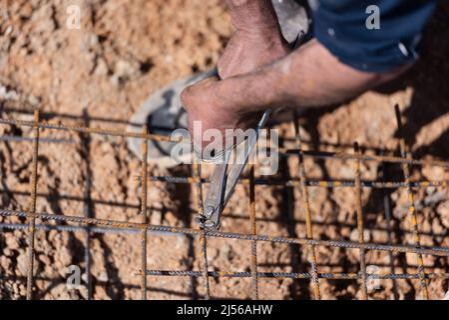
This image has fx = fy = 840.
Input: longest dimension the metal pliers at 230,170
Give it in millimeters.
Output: 260 millimeters
